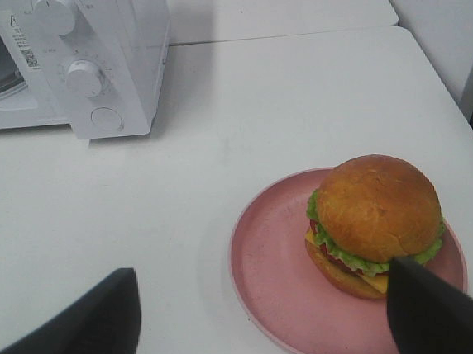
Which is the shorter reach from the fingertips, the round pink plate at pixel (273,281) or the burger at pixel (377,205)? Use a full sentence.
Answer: For the round pink plate at pixel (273,281) versus the burger at pixel (377,205), the item nearer the tool tip is the burger.
